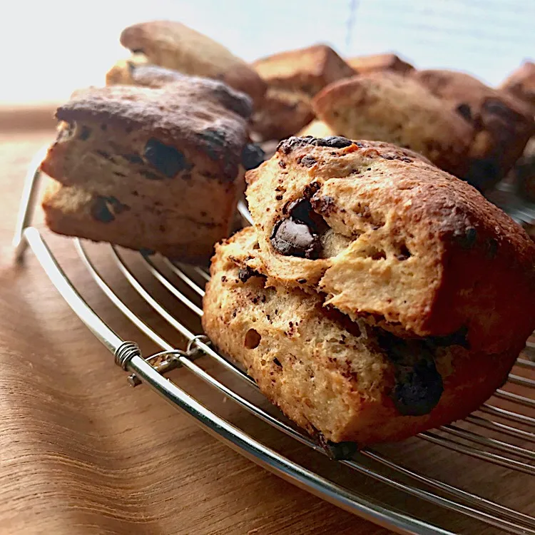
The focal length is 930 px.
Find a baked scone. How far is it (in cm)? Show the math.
Pixel: (339, 357)
Edges: (205, 302), (468, 413)
Size in the image = sqrt((468 - 205)^2 + (413 - 302)^2) = 285 px
True size ≈ 5.4 cm
Depth = focal length * true size / size in the image = 930 * 5.4 / 285 = 17.6 cm
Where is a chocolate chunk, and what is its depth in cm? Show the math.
Pixel: (412, 374)
Edges: (389, 332), (426, 413)
Size in the image = sqrt((426 - 389)^2 + (413 - 332)^2) = 89 px
True size ≈ 1.6 cm
Depth = focal length * true size / size in the image = 930 * 1.6 / 89 = 16.7 cm
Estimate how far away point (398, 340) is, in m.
0.171
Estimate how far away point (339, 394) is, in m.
0.170
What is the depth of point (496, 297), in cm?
17.0
